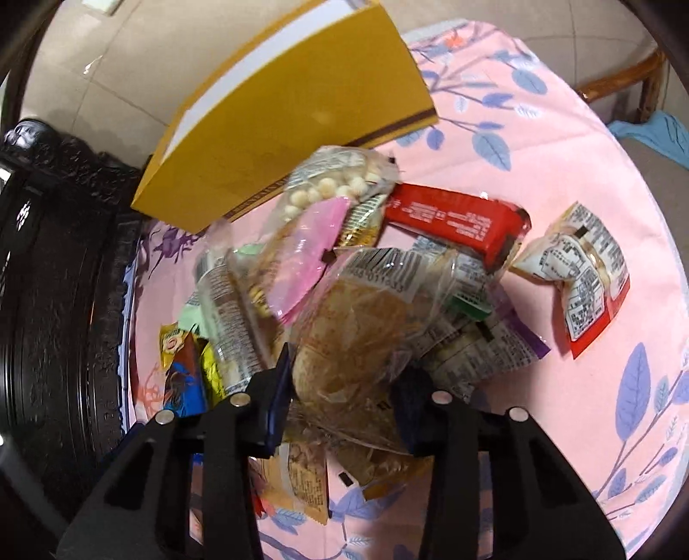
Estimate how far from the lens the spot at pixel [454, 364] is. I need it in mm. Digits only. 124
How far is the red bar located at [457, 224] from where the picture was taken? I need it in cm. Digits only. 12.4
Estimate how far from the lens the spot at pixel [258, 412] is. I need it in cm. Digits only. 7.3
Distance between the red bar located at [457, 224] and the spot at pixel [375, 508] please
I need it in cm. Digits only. 18.7
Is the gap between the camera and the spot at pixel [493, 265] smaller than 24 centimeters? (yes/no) yes
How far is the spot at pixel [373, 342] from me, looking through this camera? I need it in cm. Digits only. 8.6
